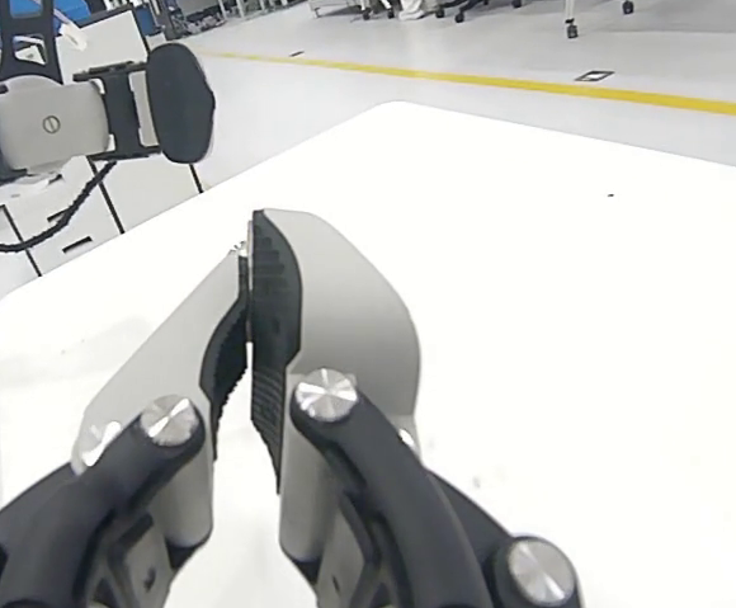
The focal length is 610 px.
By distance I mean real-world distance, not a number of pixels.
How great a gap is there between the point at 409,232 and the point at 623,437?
0.265 meters

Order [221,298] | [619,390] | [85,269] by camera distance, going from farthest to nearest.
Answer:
[85,269]
[619,390]
[221,298]

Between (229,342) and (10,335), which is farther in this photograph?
(10,335)

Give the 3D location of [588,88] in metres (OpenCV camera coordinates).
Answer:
(0.916, -0.904, 2.673)

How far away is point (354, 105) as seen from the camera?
3.261 m

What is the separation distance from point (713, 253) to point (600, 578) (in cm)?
24.1

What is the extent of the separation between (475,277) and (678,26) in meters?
3.137

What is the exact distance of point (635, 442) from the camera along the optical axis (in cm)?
33.2

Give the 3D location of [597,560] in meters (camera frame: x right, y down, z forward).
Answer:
(0.097, 0.108, 0.289)

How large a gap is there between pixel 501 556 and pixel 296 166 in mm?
712

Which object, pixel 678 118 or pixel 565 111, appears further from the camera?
pixel 565 111

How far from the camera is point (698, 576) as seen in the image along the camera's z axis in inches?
10.85

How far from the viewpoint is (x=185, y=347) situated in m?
0.098

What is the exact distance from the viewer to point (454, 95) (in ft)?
9.978

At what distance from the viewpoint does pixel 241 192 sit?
735mm

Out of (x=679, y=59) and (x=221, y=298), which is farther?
(x=679, y=59)

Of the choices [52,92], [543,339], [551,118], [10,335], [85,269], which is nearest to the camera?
[52,92]

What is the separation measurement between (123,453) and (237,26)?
7.060 meters

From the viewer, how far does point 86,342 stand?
549 mm

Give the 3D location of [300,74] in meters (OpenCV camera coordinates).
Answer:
(-0.414, -1.597, 4.075)

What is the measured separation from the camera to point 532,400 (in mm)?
368

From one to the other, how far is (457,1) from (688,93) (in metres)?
2.651

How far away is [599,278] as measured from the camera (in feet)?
1.436
